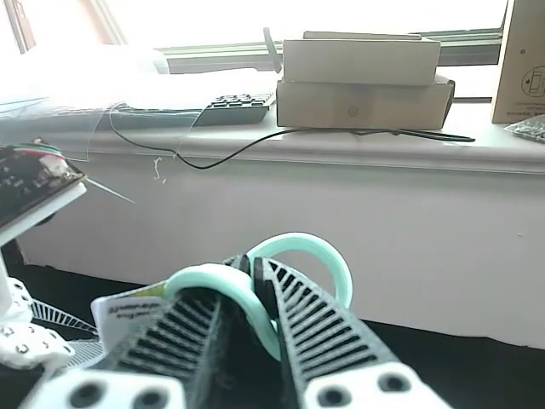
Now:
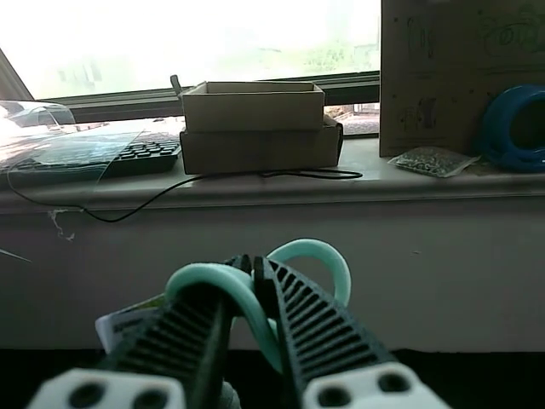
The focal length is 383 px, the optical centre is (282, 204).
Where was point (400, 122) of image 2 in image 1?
[526, 83]
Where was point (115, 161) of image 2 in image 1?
[207, 109]
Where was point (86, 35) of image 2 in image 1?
out of view
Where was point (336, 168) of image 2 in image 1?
[441, 131]
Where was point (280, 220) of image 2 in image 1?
[371, 183]
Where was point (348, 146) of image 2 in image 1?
[457, 109]
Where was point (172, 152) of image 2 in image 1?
[263, 104]
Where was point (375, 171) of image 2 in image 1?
[488, 138]
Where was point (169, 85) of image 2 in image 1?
[262, 39]
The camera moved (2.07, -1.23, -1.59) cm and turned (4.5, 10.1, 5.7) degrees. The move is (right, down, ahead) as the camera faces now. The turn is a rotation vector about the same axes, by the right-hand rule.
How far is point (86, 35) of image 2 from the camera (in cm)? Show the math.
Same point in image 1: out of view, so can't triangulate
Depth ≈ 63.8 cm
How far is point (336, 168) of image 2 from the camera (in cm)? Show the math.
Same point in image 1: (441, 131)
Lens distortion: small
Corrected for the turn = (441, 131) rotated by (-4.5, -10.1, -5.7) degrees = (359, 154)
Disparity in x = 359 - 336 = 23 px
Pixels from centre = 359 - 282 = 77 px
Depth = (focal length × move right - pixels from centre × move ahead) / disparity = (383 × 2.07 - 77 × (-1.59)) / 23 = (792.81 - (-122.43)) / 23 = 915.24 / 23 = 39.8 cm
